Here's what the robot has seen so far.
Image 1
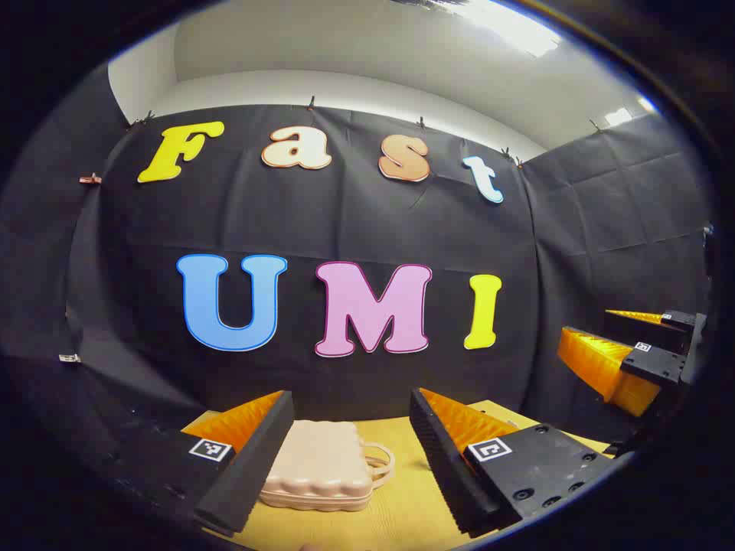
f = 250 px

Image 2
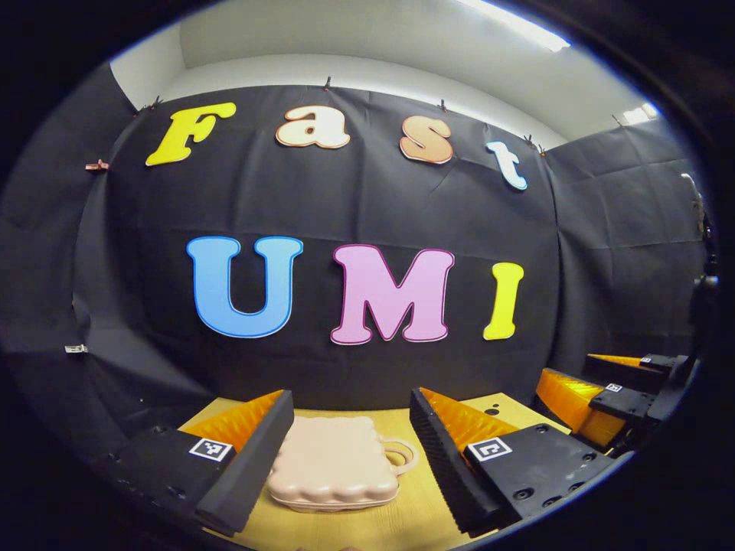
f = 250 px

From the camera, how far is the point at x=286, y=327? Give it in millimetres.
650 mm
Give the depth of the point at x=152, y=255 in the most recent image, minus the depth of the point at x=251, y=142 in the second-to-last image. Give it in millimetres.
-152 mm
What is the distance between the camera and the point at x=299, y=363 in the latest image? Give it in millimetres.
665 mm
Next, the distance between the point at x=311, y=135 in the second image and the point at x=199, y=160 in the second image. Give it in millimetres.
396 mm
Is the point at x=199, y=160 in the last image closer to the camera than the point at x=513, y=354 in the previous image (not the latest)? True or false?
True
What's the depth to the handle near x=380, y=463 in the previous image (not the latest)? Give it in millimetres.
451 mm
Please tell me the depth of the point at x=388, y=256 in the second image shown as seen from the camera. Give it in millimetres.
690 mm
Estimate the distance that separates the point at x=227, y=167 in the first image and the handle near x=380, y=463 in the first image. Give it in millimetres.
1127 mm
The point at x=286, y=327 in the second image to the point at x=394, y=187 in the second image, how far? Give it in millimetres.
567 mm
